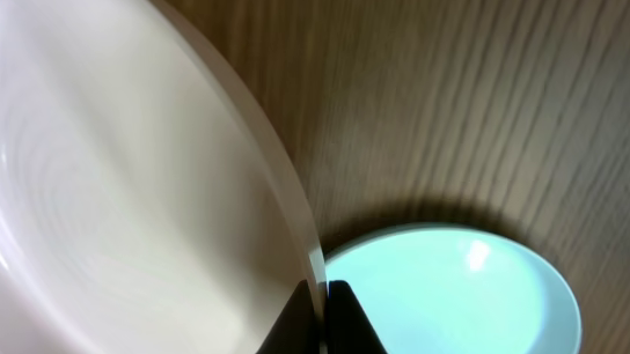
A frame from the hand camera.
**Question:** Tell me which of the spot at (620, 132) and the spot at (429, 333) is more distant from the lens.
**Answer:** The more distant is the spot at (429, 333).

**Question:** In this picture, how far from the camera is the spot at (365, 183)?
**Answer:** 202 mm.

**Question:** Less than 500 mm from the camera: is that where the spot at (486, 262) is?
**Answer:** yes

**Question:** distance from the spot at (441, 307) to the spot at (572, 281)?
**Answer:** Looks like 81 mm.

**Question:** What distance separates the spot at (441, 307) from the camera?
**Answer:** Approximately 237 mm.

